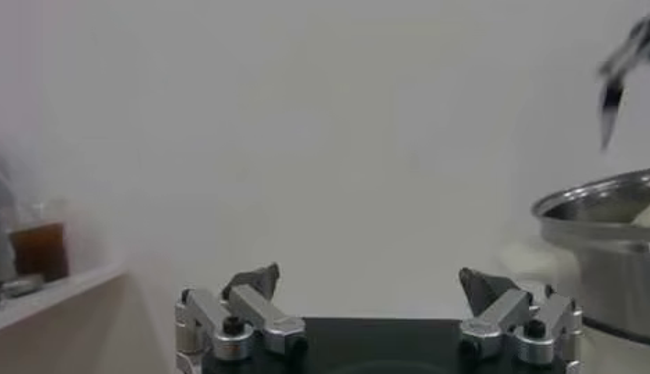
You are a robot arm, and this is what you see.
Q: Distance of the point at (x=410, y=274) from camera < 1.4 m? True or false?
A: true
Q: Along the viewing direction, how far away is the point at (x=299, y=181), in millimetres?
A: approximately 722 mm
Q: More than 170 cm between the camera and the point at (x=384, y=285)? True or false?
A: false
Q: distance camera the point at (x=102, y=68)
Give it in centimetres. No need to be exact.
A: approximately 75 cm
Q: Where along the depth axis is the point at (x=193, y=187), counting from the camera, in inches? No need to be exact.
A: approximately 29 in
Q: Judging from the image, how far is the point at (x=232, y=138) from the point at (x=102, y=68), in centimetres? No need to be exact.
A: approximately 25 cm
